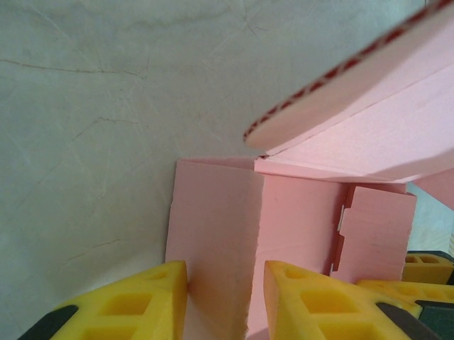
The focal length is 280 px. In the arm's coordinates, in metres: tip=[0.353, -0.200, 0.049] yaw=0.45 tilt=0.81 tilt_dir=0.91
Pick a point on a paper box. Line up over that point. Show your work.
Paper box: at (320, 205)
Where the gripper would land: (225, 276)
Offset right in the image ≈ 0.095 m
Offset up in the image ≈ 0.004 m
Image right, in the arm's axes = (cos(yaw), sin(yaw)) = (cos(0.45), sin(0.45)) = (0.900, 0.435)
Image up, in the arm's axes = (-sin(yaw), cos(yaw)) = (-0.435, 0.900)
Move = offset right × image right + offset up × image up = 0.095 × (0.900, 0.435) + 0.004 × (-0.435, 0.900) = (0.084, 0.045) m
New position = tip + move = (0.353, -0.200) + (0.084, 0.045) = (0.437, -0.155) m
Distance to move = √(0.084² + 0.045²) = 0.095 m
Lined up to begin with (within 0.02 m)? 0.095 ≥ 0.02, so no
